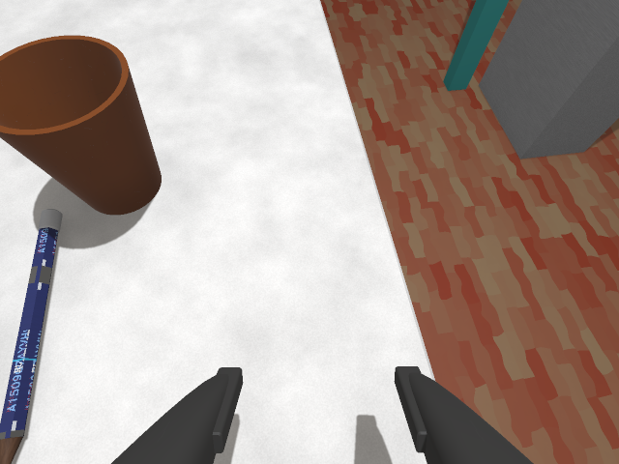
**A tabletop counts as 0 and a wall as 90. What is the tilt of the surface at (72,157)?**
83°.

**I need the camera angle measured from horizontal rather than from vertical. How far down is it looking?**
61°.

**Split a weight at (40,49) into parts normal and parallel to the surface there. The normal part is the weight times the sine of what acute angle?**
8°.

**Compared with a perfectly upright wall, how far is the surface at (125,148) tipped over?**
8°.

